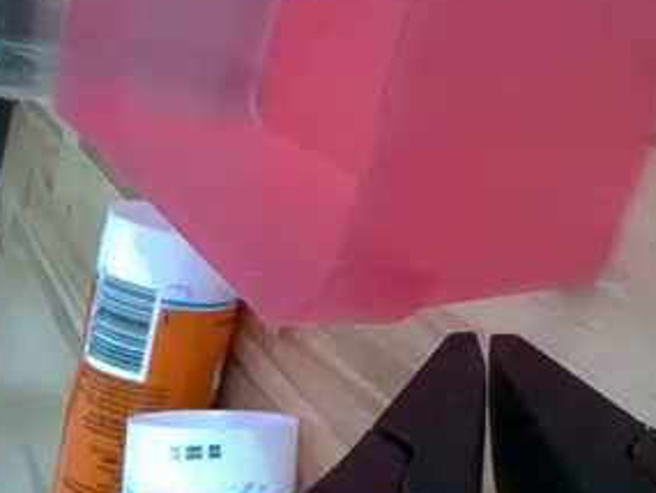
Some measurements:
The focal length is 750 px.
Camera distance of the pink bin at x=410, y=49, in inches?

Close to 4.2 in.

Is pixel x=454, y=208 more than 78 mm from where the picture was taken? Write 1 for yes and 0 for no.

1

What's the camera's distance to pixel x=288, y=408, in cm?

23.6 cm.

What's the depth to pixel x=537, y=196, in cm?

12.9 cm from the camera.

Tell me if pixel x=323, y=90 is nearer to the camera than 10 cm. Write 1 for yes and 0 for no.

0

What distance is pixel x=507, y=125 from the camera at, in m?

That's 0.119 m.

